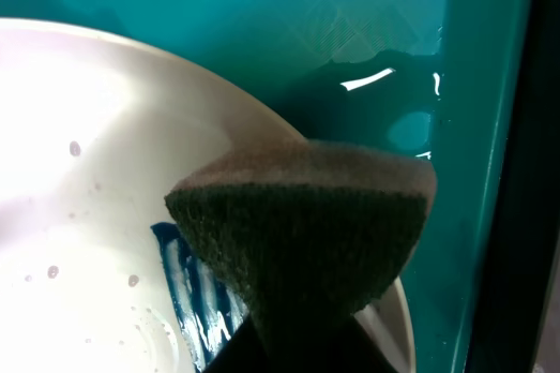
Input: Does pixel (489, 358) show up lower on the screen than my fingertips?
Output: yep
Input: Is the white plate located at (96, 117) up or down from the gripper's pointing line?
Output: up
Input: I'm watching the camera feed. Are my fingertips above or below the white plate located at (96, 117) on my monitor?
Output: below
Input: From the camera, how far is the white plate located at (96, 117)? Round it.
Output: 10 centimetres
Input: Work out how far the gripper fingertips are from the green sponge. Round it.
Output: 4 centimetres
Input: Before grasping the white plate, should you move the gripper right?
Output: nope
